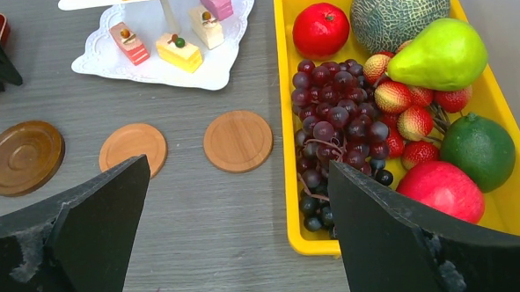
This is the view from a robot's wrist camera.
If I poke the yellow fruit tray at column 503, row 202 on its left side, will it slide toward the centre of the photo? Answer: No.
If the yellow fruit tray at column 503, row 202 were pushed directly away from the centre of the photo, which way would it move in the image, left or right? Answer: Right.
